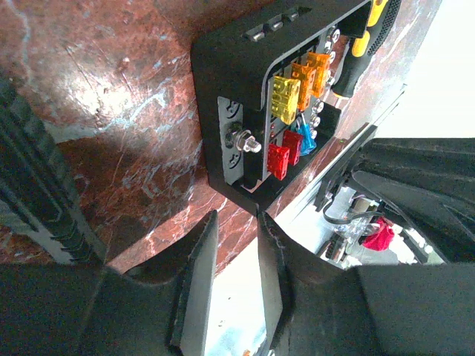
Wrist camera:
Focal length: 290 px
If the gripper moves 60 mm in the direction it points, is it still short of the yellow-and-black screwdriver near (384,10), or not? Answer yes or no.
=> yes
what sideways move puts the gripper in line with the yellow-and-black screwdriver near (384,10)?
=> About 10.6 cm right.
